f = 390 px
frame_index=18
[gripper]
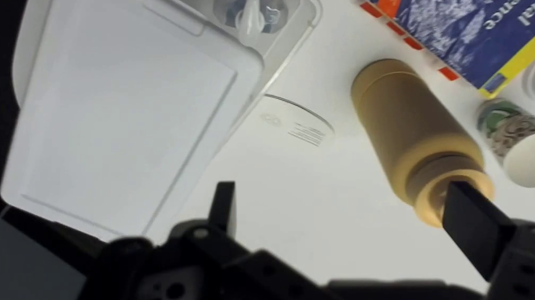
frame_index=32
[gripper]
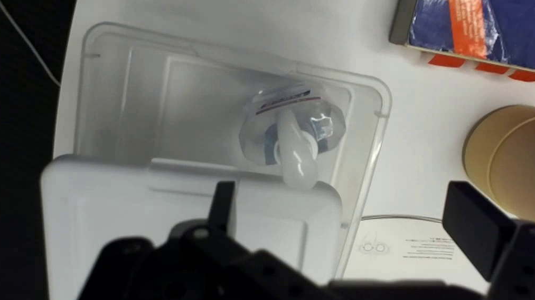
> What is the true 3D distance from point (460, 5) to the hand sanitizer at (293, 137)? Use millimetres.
190 mm
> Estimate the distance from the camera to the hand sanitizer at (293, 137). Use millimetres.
219 mm
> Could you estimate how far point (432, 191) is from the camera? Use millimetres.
401 mm
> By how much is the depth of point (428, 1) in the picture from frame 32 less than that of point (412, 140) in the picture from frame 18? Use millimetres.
68 mm
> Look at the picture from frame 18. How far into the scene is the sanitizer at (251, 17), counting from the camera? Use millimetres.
334 mm
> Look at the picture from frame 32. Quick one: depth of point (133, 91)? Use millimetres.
364 mm
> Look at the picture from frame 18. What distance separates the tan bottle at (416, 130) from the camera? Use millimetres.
378 mm
